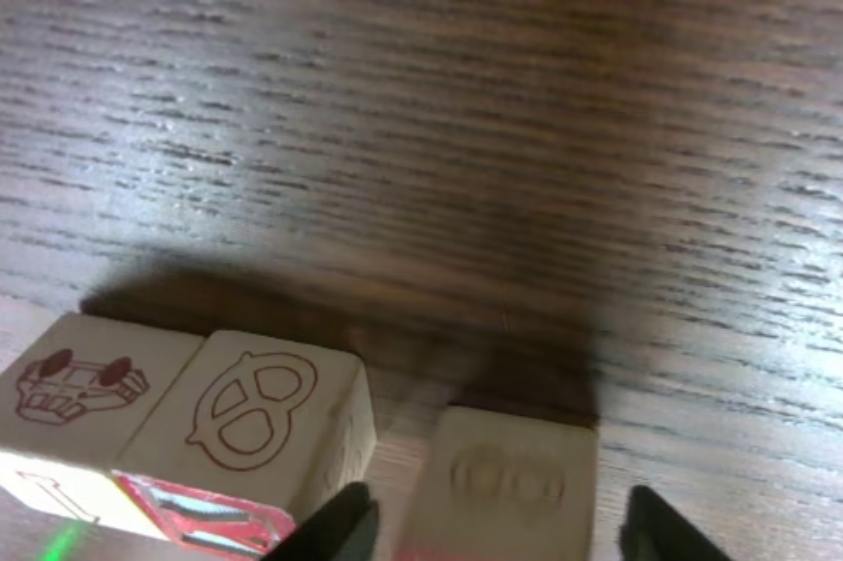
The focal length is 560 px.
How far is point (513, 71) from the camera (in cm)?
6.1
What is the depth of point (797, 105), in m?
0.057
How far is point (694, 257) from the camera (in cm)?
7.3
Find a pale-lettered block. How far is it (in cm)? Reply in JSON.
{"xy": [50, 422], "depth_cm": 9.0}
